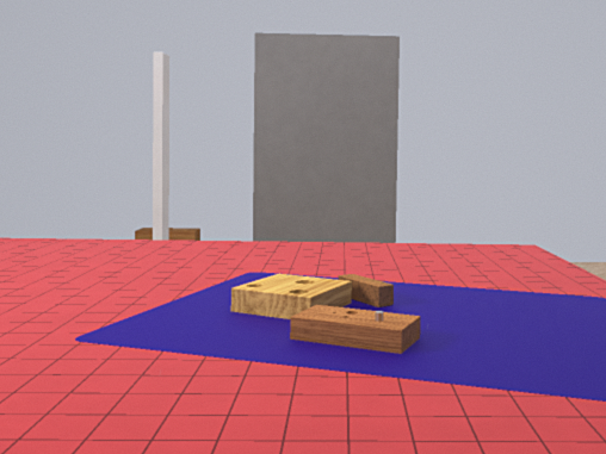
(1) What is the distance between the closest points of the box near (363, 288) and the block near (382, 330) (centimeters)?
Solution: 10.6
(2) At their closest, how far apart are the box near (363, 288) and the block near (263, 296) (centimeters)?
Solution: 1.2
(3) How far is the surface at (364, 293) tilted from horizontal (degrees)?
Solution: 90
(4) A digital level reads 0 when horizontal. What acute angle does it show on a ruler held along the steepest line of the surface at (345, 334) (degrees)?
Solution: 90
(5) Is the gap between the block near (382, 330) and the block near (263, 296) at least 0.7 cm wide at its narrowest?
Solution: yep
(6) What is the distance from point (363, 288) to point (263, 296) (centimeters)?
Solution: 13.5
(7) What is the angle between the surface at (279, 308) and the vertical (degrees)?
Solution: 0
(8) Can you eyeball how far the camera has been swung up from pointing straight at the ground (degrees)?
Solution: 83
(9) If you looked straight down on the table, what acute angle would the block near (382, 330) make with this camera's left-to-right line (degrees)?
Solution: 27
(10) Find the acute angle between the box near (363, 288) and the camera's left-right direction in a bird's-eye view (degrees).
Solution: 58
